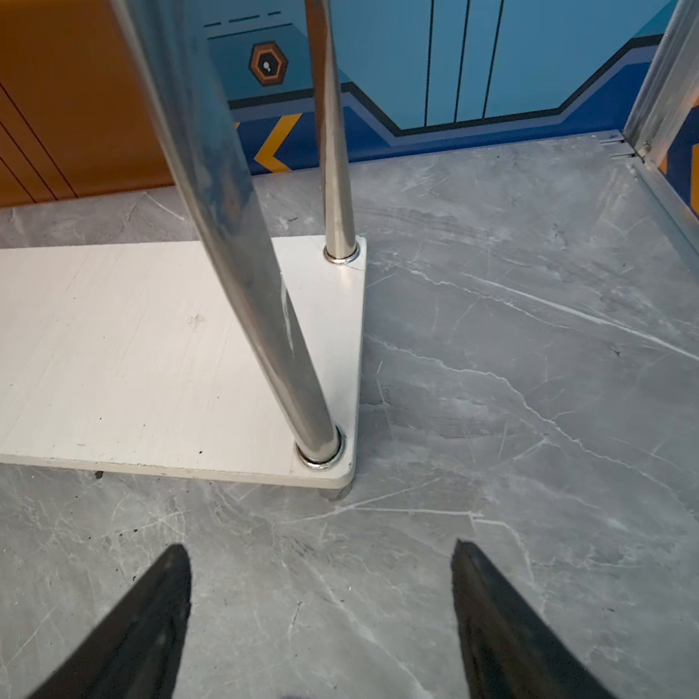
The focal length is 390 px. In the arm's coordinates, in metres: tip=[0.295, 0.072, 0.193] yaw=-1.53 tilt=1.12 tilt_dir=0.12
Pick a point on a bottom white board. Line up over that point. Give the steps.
Bottom white board: at (78, 357)
Going straight down, the gripper lands at: (364, 617)
Error right in the image ≈ -0.206 m
Error up in the image ≈ 0.158 m
Image right, in the arm's axes = (cos(yaw), sin(yaw)) = (cos(-1.53), sin(-1.53)) = (0.041, -0.999)
Image up, in the arm's axes = (-sin(yaw), cos(yaw)) = (0.999, 0.041)
Move = error right * image right + error up * image up = -0.206 * (0.041, -0.999) + 0.158 * (0.999, 0.041) = (0.149, 0.212) m
Target = tip + move = (0.295, 0.072) + (0.149, 0.212) = (0.444, 0.284) m
Length of the move = sqrt(0.149^2 + 0.212^2) = 0.259 m
Lined up already (within 0.02 m)? 0.259 >= 0.02, so no
